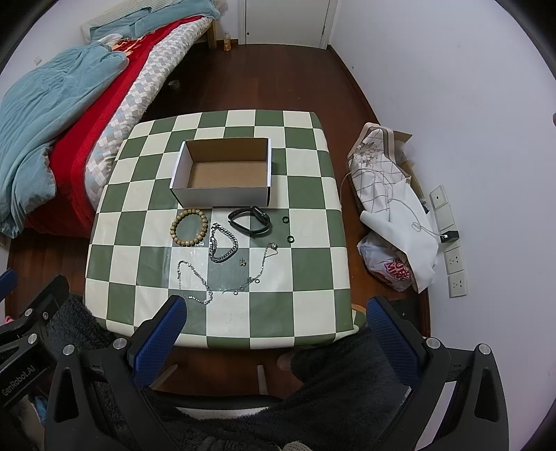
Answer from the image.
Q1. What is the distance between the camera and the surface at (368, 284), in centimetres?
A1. The surface at (368, 284) sits about 83.2 centimetres away.

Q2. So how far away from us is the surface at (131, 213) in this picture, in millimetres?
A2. Somewhere near 396 millimetres.

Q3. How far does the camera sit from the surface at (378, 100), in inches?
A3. The camera is 41.6 inches from the surface at (378, 100).

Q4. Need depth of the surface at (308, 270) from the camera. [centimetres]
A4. Depth: 38.7 centimetres.

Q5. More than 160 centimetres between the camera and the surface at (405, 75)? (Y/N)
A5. N.

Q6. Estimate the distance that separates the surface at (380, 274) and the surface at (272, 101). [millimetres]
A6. 1196 millimetres or so.

